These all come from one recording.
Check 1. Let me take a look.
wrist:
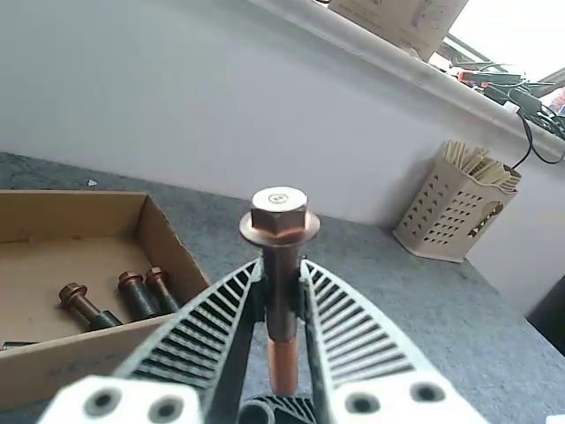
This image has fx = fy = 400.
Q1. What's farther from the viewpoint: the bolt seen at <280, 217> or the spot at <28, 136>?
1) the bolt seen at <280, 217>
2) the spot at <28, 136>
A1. 2) the spot at <28, 136>

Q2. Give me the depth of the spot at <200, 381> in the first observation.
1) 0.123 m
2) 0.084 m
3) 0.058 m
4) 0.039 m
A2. 2) 0.084 m

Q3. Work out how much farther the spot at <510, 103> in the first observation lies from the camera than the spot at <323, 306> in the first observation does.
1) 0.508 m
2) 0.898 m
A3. 1) 0.508 m

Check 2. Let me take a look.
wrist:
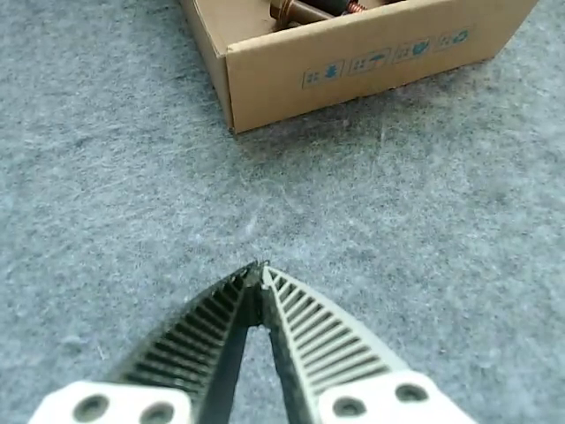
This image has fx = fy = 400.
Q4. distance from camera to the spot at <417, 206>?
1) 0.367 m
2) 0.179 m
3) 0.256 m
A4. 2) 0.179 m

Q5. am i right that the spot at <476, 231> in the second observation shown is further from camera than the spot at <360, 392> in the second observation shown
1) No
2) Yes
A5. 2) Yes

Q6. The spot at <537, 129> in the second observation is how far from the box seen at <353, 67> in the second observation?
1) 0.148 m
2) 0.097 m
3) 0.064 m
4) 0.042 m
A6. 2) 0.097 m

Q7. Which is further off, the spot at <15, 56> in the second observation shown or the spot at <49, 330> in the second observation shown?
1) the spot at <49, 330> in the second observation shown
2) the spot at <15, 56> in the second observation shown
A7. 2) the spot at <15, 56> in the second observation shown

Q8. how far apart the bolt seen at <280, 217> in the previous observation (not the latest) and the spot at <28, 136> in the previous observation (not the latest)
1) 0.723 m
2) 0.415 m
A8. 2) 0.415 m

